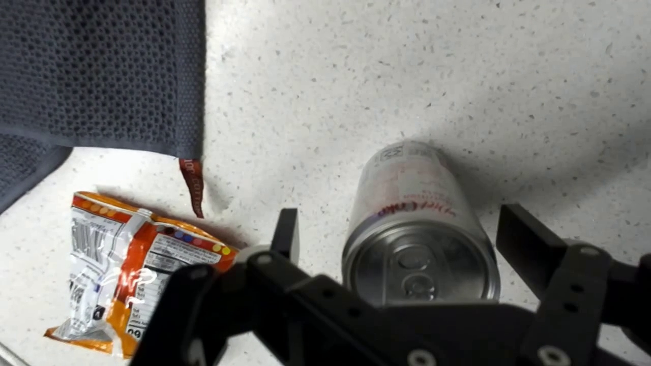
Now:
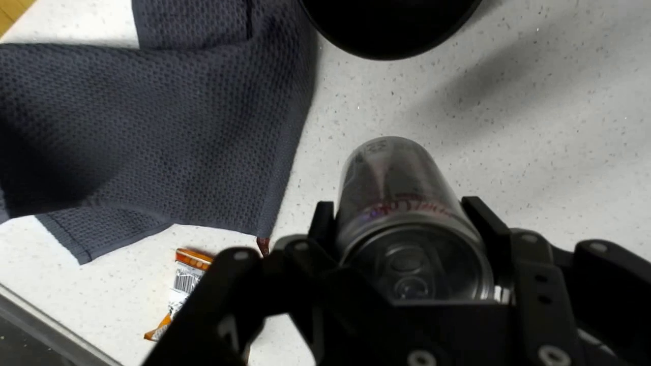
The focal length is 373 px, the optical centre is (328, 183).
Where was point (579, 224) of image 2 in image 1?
out of view
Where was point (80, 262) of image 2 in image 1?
out of view
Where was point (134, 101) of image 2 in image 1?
out of view
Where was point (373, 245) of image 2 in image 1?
moved
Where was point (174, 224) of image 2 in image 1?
[71, 154]
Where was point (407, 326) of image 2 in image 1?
on the gripper
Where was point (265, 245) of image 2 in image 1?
[196, 175]
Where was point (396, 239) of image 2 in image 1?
moved
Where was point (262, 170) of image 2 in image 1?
[161, 30]
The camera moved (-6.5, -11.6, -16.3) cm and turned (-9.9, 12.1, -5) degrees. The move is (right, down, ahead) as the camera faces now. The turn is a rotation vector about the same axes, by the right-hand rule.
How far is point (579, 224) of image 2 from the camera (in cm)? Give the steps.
In image 1: out of view, so can't triangulate
Depth ≈ 36.3 cm
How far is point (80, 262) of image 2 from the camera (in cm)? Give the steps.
In image 1: out of view, so can't triangulate
Depth ≈ 38.0 cm
